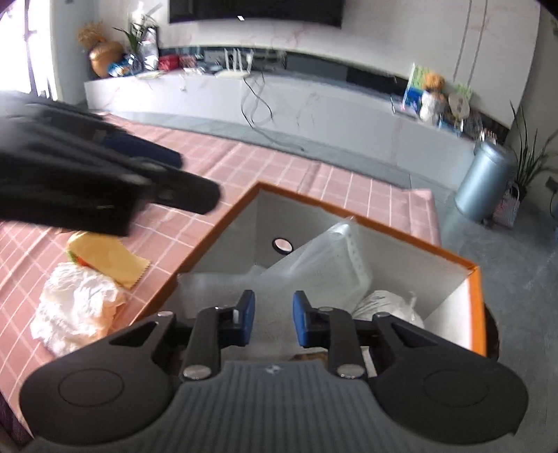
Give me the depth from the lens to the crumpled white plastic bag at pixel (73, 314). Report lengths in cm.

20.6 centimeters.

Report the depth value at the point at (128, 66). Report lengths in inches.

59.5 inches.

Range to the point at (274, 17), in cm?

111.2 centimeters.

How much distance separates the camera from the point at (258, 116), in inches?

56.5 inches.

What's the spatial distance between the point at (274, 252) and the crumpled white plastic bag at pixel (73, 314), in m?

0.232 meters.

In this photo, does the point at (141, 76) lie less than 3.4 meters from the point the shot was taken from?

Yes.

